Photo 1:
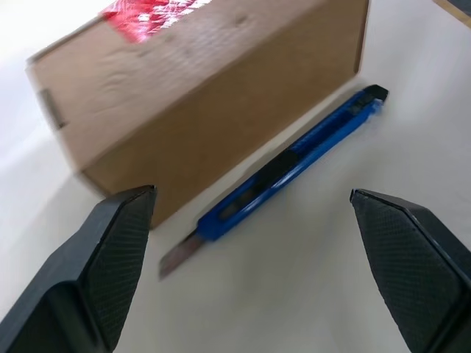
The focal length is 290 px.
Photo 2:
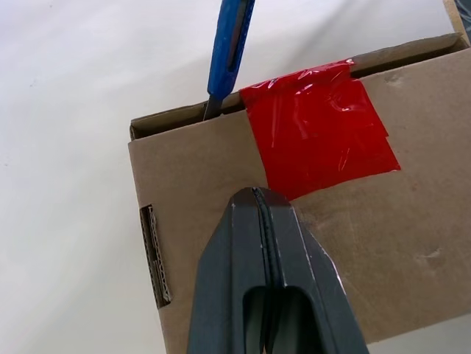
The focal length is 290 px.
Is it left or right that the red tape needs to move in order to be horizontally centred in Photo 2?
left
